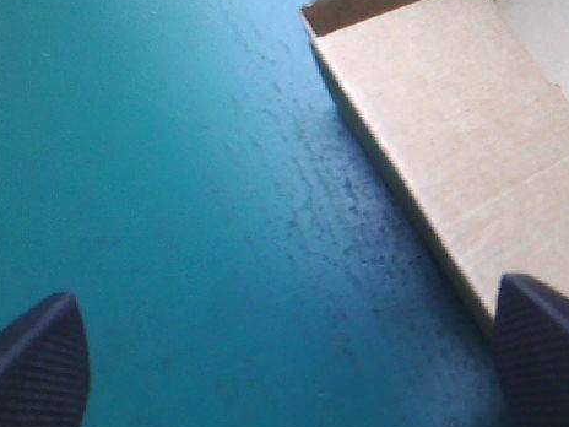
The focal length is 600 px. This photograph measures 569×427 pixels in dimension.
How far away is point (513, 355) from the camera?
11.3 cm

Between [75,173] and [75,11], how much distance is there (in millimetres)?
106

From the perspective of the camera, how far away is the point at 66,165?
1.253 ft

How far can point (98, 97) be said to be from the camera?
38.1 cm

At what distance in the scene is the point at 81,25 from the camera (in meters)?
0.386

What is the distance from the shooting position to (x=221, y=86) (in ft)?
1.203

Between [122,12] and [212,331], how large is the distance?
20.8cm

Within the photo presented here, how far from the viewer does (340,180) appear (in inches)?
13.76

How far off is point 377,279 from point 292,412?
0.286 ft

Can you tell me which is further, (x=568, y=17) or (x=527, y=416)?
(x=568, y=17)

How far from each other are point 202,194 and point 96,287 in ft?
0.283

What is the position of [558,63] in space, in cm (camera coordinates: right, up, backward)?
(14.9, 8.2, -32.8)

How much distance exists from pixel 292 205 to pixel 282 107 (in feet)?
0.195

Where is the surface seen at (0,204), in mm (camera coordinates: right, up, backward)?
(-181, 6, -389)

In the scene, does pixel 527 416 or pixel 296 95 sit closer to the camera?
pixel 527 416

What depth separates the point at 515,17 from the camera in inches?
13.18

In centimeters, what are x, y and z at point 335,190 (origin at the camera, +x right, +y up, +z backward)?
(2.9, 1.3, -34.9)

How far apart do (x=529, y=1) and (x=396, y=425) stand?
0.243 metres

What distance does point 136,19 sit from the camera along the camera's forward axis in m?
0.379

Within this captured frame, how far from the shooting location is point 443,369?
0.332m
